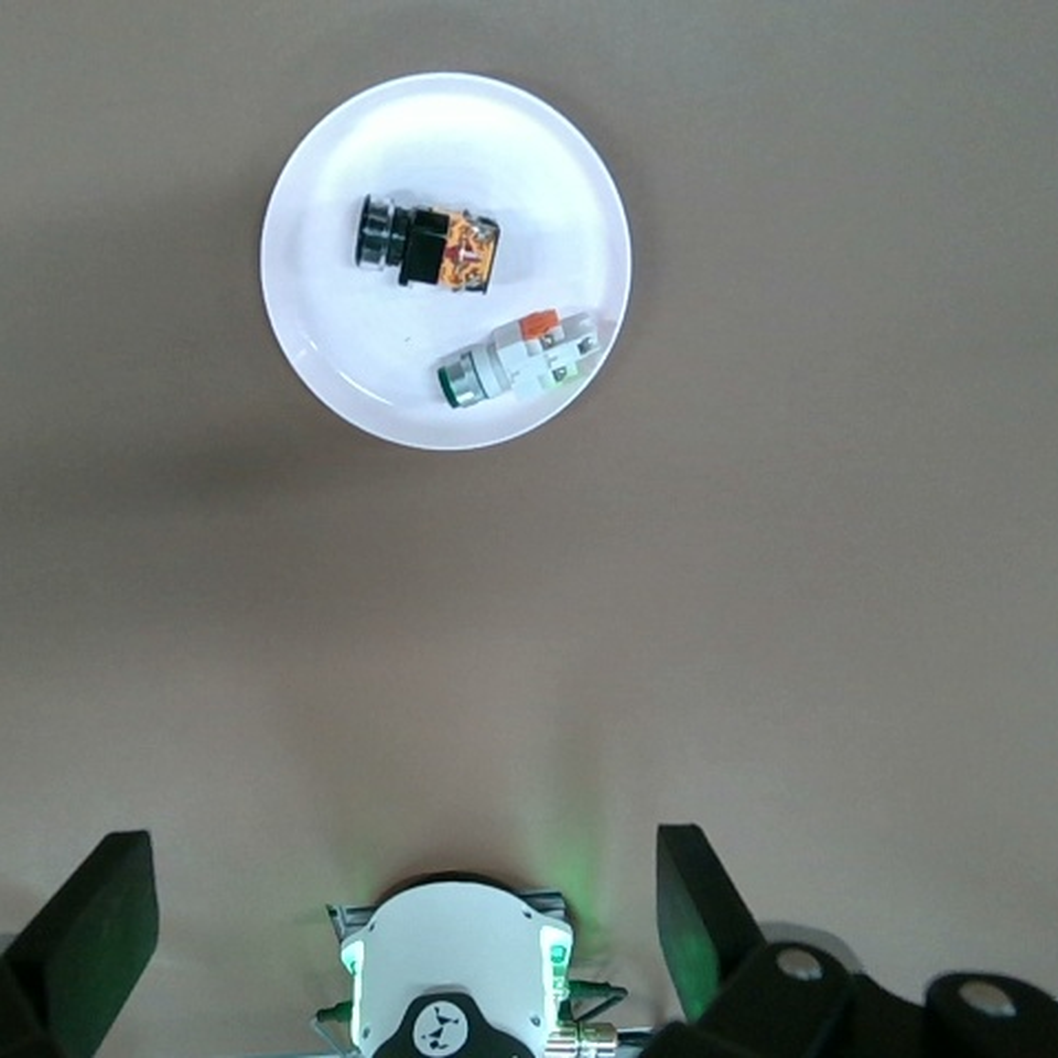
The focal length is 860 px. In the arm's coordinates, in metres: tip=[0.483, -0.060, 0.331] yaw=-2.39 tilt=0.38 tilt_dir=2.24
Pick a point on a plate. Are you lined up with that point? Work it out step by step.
Plate: pixel (459, 142)
Spot straight below the gripper: (454, 347)
Gap right in the image ~ 0.003 m
Gap up in the image ~ 0.101 m
Image right, in the arm's axes = (cos(yaw), sin(yaw)) = (cos(-2.39), sin(-2.39)) = (-0.731, -0.683)
Image up, in the arm's axes = (-sin(yaw), cos(yaw)) = (0.683, -0.731)
Move = gap right * image right + gap up * image up = 0.003 * (-0.731, -0.683) + 0.101 * (0.683, -0.731) = (0.067, -0.076) m
Target = tip + move = (0.483, -0.060) + (0.067, -0.076) = (0.550, -0.136) m
Length of the move = sqrt(0.067**2 + (-0.076)**2) = 0.101 m
Lined up (within 0.02 m)? 0.101 >= 0.02, so no
